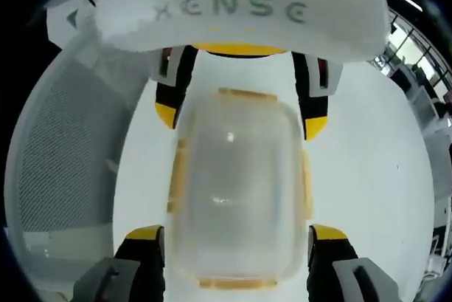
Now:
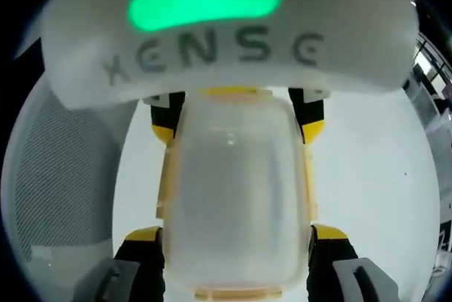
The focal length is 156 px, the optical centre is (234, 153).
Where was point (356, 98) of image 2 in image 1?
[351, 91]
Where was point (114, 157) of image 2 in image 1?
[120, 134]
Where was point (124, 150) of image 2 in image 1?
[130, 126]
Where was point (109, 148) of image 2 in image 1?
[115, 125]
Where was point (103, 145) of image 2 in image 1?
[110, 122]
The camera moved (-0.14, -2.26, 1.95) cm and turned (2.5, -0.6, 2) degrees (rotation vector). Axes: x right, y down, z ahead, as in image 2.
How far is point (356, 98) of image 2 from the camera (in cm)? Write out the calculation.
Match in image 1: (351, 91)
Lens distortion: too large to triangulate
Depth by eye ≈ 27.7 cm
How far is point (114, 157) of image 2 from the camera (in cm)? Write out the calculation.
Match in image 1: (120, 134)
Lens distortion: too large to triangulate
Depth by eye ≈ 19.2 cm
